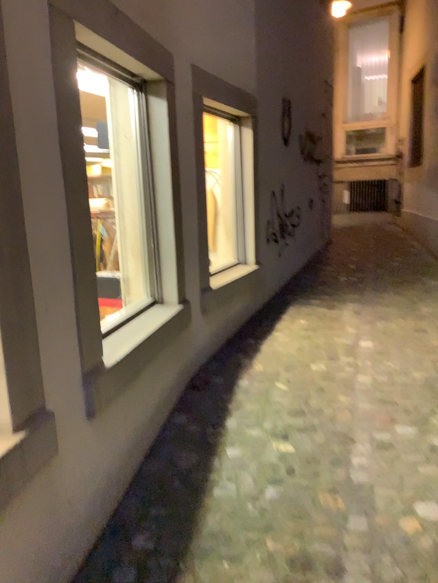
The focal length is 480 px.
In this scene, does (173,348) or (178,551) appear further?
(173,348)

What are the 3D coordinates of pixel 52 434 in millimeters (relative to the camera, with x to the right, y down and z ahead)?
(-489, 444, 1423)

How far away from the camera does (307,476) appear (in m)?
1.99

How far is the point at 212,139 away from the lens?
129 inches

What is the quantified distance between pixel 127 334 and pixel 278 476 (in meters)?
0.88

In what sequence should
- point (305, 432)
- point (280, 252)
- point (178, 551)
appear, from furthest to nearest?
point (280, 252)
point (305, 432)
point (178, 551)

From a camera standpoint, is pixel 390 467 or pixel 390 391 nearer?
pixel 390 467

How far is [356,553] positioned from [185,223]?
6.01ft

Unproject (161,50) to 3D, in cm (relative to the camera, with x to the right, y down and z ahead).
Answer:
(-27, -114, 234)

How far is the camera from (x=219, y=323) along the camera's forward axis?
10.7ft

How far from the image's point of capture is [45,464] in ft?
4.61

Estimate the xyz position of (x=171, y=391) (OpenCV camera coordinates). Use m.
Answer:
(-0.25, 0.57, 2.56)

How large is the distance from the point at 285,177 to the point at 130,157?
236cm

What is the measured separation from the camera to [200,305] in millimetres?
2982

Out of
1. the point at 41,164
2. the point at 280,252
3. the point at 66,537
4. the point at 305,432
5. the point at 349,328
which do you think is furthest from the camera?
the point at 280,252

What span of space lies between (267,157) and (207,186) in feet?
3.81

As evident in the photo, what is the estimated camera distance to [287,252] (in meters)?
4.74

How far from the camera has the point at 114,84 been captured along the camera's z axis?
2.54 m

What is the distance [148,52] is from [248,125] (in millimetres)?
1836

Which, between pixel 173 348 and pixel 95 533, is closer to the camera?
pixel 95 533

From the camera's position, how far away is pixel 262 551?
5.35 ft

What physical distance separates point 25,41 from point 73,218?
512mm

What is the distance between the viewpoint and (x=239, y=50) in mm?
3592
